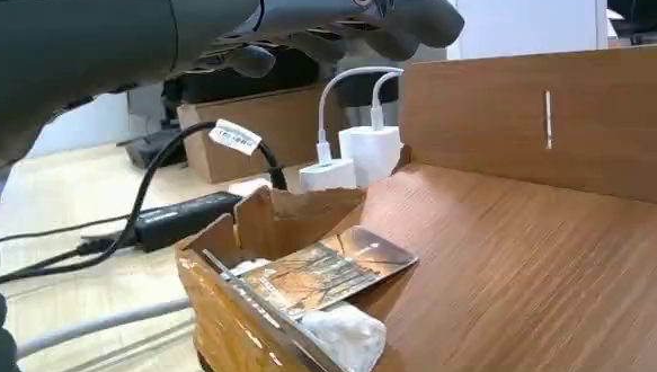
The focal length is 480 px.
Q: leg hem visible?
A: no
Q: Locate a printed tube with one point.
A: I can't spot any printed tube.
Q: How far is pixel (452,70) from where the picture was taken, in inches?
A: around 9.8 inches
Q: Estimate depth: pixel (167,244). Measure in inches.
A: around 18.5 inches
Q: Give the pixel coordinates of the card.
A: (330,269)
